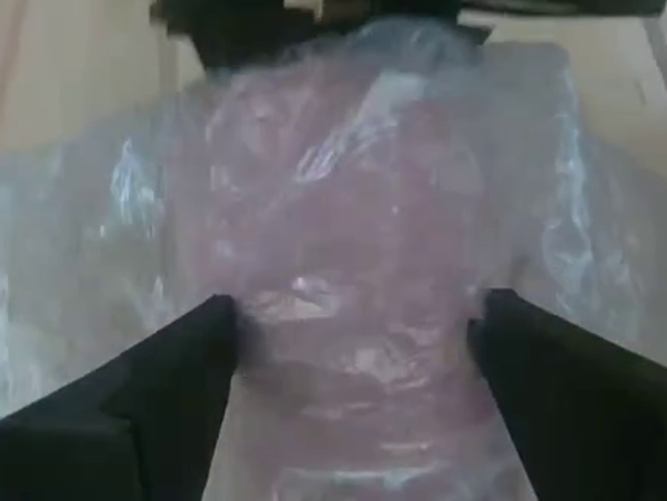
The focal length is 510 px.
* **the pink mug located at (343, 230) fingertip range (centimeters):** 2
